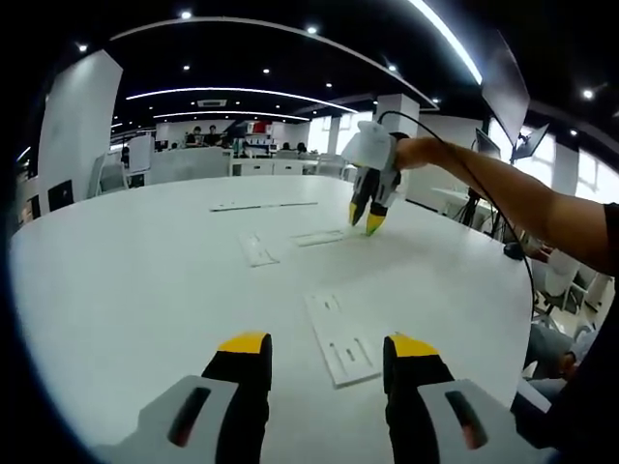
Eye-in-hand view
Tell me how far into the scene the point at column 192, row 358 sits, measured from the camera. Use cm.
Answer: 11.6 cm
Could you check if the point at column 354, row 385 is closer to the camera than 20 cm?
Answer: yes
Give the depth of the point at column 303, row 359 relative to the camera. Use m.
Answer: 0.139 m
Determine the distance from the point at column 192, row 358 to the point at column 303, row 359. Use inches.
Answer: 3.5 in
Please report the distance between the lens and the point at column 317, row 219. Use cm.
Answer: 45.0 cm
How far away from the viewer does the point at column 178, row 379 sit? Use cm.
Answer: 9.3 cm
